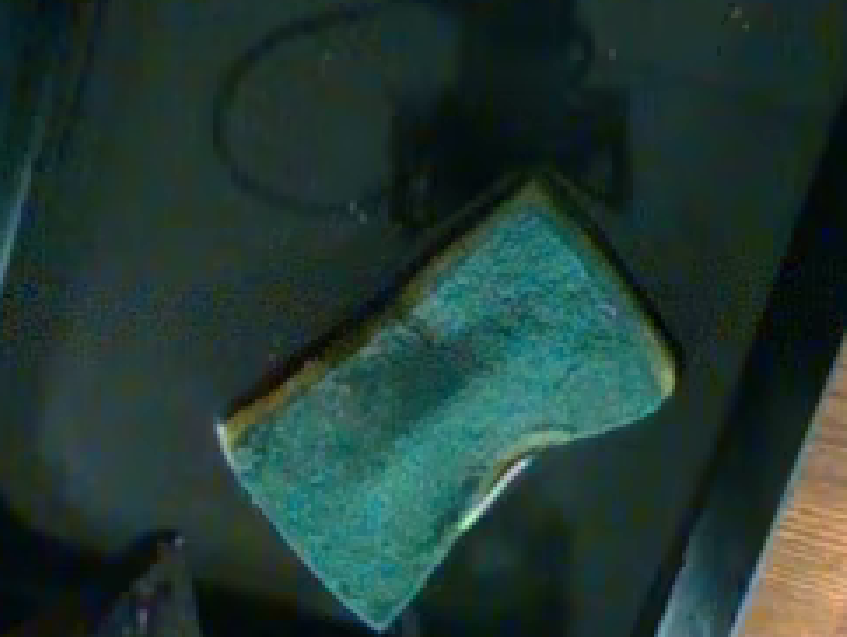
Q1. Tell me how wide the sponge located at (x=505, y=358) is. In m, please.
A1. 0.047 m or so.

